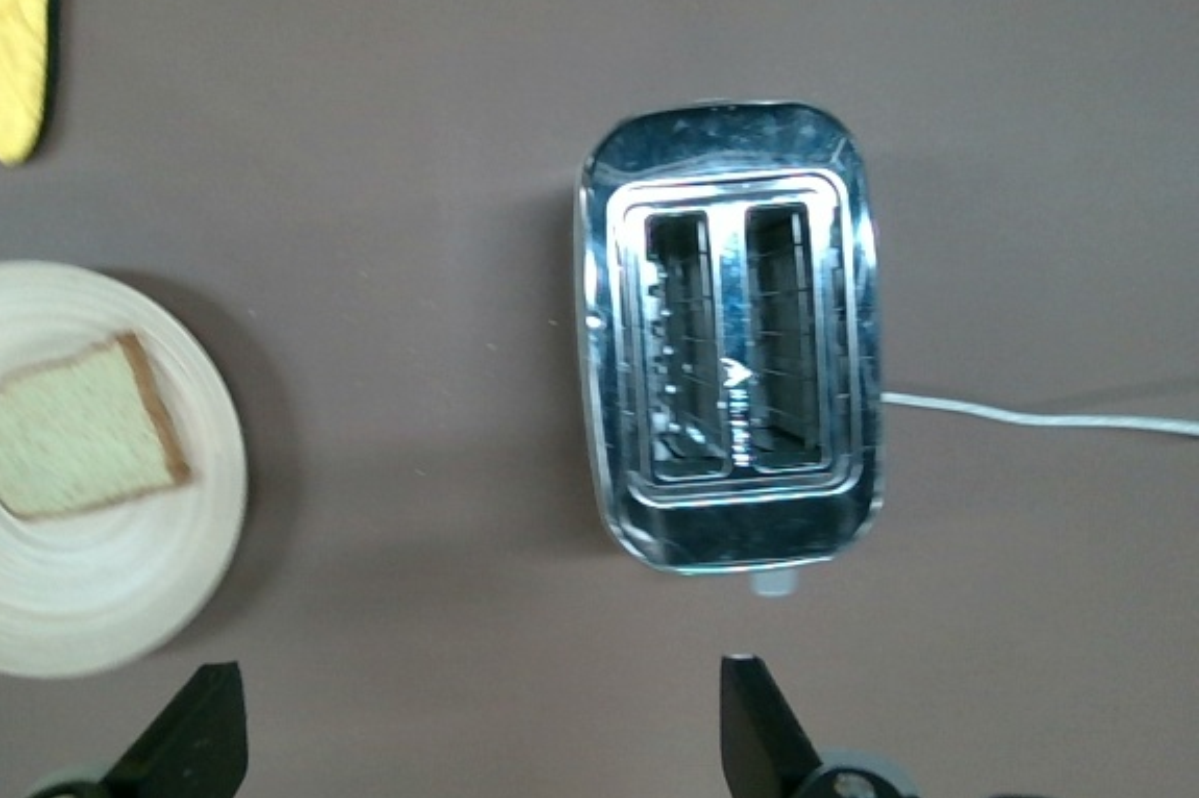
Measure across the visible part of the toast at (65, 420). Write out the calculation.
Actual size ≈ 11.6 cm
Edge pixels: (44, 362), (98, 509)
Size in the image = √((98 − 44)² + (509 − 362)²) = 157 px
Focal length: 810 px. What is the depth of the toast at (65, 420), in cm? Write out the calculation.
Distance = focal length × actual size ÷ size in the image = 810 × 11.6 ÷ 157 = 59.8 cm
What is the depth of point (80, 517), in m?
0.606
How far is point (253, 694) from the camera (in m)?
0.627
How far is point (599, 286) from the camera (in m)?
0.418
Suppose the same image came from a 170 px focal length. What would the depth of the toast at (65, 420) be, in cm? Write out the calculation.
Distance = focal length × actual size ÷ size in the image = 170 × 11.6 ÷ 157 = 12.6 cm
